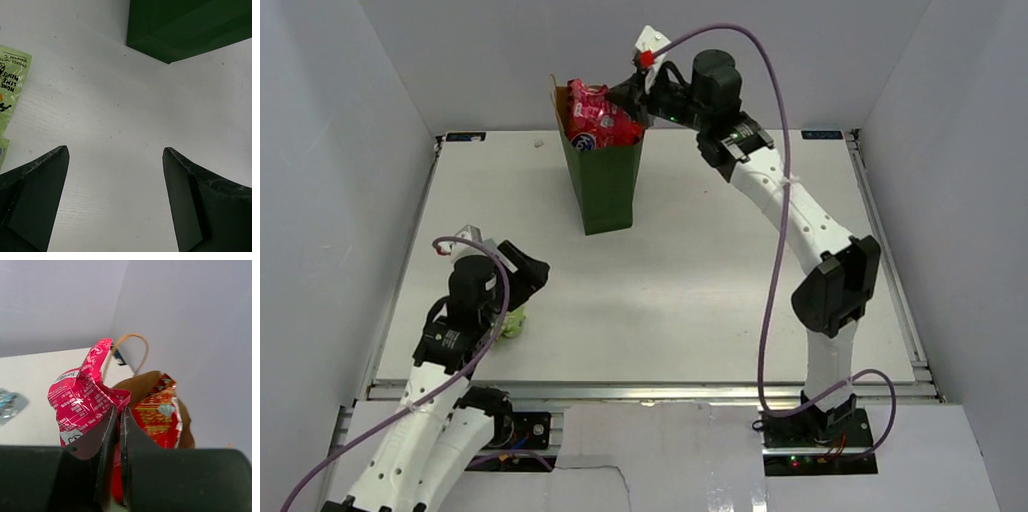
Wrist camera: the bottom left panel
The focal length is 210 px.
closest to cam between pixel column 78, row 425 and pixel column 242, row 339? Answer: Pixel column 78, row 425.
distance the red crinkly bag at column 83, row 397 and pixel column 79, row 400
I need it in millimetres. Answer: Approximately 4 mm.
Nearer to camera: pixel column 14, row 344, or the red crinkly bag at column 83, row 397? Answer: The red crinkly bag at column 83, row 397.
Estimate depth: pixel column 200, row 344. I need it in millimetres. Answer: Approximately 481 mm.
